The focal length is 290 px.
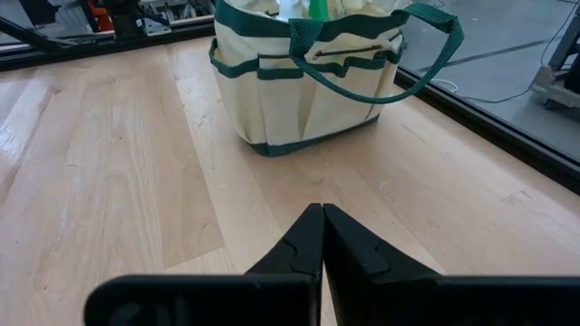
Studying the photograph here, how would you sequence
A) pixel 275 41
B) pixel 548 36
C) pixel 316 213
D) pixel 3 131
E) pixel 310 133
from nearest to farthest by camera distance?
pixel 316 213
pixel 275 41
pixel 310 133
pixel 3 131
pixel 548 36

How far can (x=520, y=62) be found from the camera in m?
2.471

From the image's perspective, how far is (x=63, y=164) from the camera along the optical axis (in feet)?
1.068

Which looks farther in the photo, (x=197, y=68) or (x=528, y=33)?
(x=528, y=33)

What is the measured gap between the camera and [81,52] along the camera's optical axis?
1.912 feet

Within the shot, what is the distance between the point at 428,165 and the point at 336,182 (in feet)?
0.321

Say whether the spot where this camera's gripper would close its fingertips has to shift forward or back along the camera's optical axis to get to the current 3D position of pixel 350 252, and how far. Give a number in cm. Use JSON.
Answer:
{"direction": "back", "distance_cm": 4.2}

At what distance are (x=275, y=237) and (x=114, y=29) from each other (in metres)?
0.600

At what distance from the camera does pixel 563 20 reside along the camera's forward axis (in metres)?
3.197

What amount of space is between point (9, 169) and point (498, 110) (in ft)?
7.791

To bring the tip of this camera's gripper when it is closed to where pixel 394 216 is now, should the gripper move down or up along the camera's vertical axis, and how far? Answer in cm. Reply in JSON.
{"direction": "down", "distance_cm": 2.6}

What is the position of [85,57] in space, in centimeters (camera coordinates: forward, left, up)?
(58.8, 41.7, 21.8)

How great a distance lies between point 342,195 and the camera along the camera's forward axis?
271 mm

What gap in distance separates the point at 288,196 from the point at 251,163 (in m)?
0.064

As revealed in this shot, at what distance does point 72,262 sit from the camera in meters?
0.230

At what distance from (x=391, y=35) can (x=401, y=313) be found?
0.833ft

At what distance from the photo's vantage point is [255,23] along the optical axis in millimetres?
222

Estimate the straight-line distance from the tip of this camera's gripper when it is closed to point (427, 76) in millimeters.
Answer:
165

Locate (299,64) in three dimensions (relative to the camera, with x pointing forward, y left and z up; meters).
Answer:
(0.215, -0.006, 0.074)

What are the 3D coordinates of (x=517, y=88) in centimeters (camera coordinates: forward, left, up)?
(214.9, -168.4, 56.8)

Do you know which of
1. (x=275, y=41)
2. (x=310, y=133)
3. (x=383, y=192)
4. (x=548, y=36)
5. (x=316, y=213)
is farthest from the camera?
(x=548, y=36)

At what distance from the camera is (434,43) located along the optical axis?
2.960 m

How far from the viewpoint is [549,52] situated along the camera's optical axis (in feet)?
8.537

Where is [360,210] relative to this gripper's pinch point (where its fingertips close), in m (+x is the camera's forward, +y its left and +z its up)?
(0.148, -0.050, -0.022)

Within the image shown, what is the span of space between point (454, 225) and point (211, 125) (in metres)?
0.288

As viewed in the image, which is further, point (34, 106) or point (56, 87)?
point (56, 87)

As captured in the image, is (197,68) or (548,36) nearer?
(197,68)
